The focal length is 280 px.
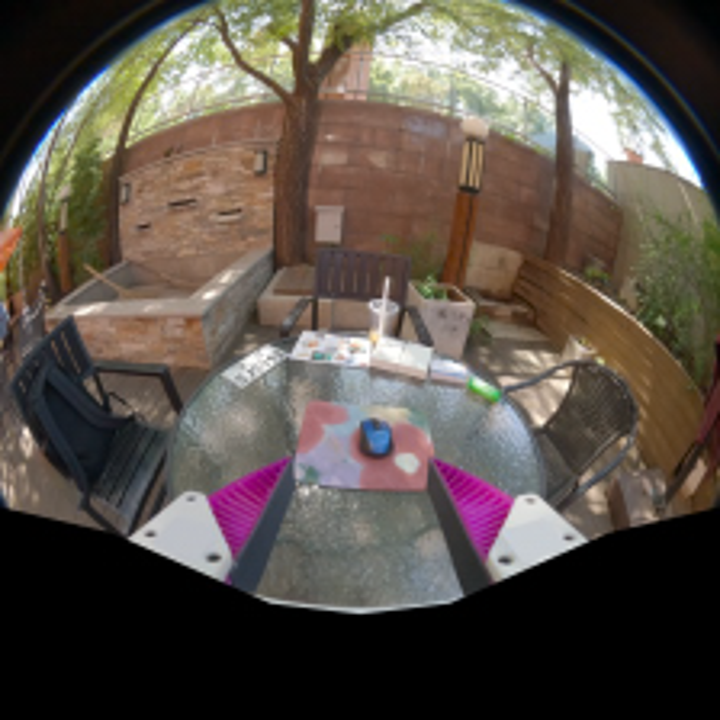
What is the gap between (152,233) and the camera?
2705 millimetres

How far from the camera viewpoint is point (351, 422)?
55.7 cm

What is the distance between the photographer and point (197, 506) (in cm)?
8.3

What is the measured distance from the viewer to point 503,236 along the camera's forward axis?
321.8cm

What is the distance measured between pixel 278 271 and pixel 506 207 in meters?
3.111

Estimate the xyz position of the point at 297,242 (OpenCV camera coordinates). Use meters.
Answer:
(-0.750, -1.385, 3.094)

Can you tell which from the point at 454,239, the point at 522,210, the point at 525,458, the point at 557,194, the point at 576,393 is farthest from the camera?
the point at 522,210

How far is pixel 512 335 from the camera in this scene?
9.027 feet

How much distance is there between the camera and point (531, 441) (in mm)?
535

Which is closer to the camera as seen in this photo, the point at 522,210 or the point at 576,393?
the point at 576,393

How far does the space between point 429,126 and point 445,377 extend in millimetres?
3413

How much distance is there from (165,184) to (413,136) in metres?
3.168

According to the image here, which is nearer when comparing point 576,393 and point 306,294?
point 576,393

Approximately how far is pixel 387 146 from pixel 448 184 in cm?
90.0

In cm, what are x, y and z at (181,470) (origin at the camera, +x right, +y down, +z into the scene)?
(-31.9, 19.9, 39.6)

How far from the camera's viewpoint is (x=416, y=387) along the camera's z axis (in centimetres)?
67.3

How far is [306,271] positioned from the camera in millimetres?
2901

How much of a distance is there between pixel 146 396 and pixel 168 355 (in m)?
0.375

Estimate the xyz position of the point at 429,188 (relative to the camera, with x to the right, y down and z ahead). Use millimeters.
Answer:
(845, -2105, 2925)

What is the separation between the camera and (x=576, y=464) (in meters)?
0.821

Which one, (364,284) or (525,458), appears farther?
(364,284)

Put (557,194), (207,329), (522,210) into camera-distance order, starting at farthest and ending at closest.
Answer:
1. (522,210)
2. (557,194)
3. (207,329)

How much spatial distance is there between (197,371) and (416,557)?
1.863 meters
